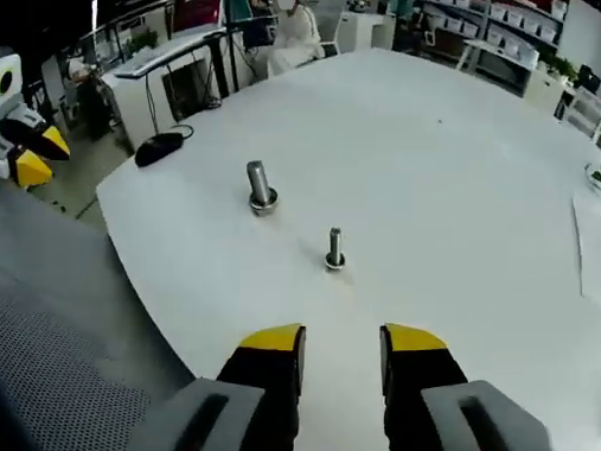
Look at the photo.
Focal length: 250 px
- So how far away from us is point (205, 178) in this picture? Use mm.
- 372 mm
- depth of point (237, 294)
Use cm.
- 24.8 cm
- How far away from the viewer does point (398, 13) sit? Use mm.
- 2690 mm
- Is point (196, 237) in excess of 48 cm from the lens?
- No
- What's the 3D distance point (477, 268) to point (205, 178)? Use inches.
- 15.7 in
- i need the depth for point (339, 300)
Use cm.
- 23.4 cm
